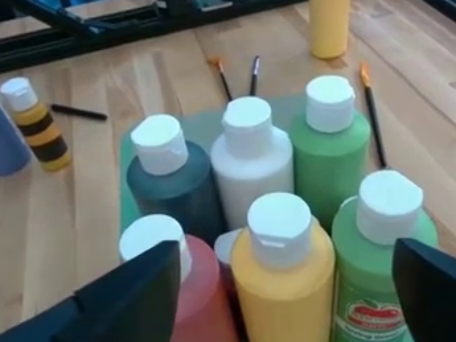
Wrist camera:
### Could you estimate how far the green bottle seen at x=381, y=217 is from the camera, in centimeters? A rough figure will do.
18 cm

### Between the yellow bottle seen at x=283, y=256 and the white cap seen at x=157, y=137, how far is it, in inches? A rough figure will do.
4 in

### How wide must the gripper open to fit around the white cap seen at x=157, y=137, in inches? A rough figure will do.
1 in

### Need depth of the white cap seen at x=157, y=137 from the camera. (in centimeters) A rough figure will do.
23 cm

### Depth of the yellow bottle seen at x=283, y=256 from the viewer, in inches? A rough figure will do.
7 in

